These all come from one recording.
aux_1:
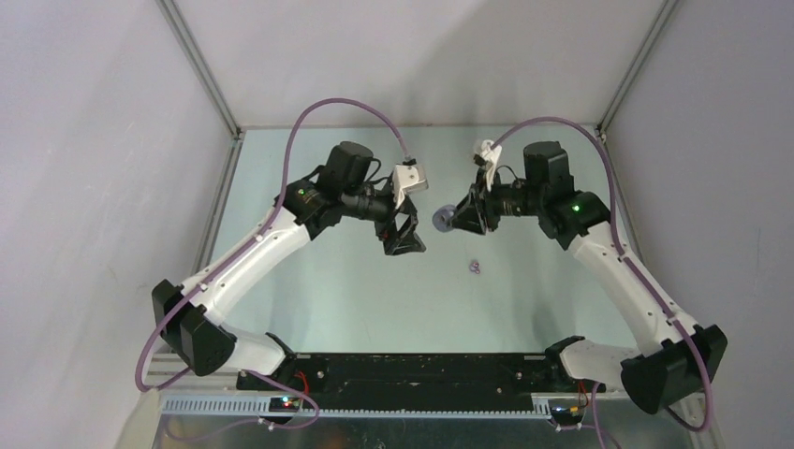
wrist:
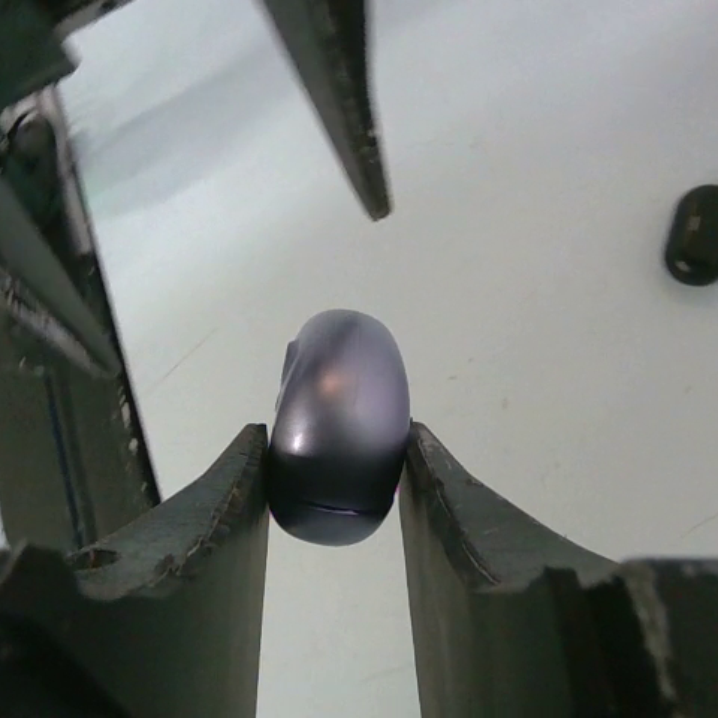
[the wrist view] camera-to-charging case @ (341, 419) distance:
122 mm
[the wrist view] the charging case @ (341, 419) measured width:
26 mm
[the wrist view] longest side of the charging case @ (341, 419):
49 mm
